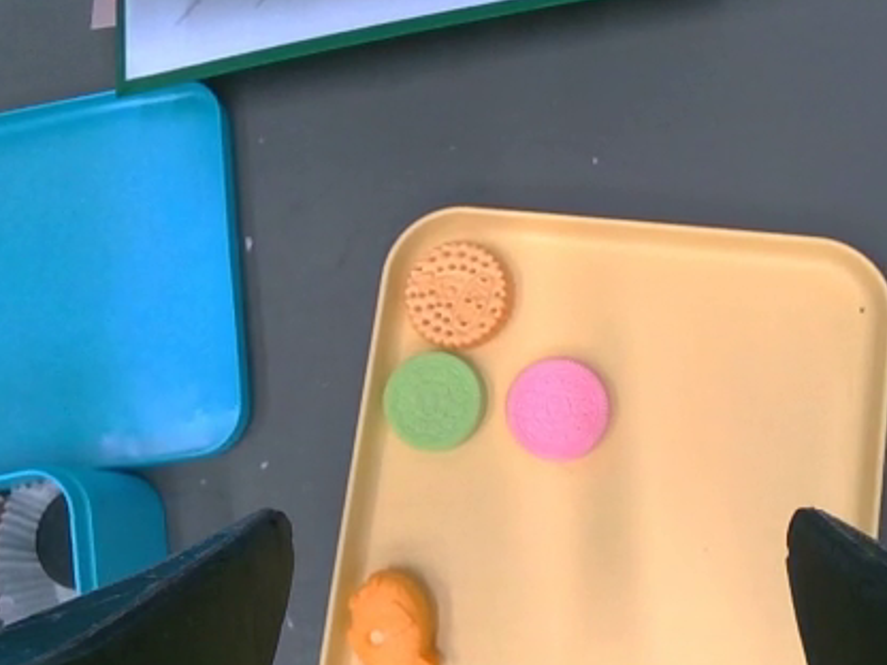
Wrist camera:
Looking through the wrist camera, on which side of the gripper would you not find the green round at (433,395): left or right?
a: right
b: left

a

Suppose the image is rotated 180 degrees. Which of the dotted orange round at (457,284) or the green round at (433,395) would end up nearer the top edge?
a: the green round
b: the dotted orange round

a

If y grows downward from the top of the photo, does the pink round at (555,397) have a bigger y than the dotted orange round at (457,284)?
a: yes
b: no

a

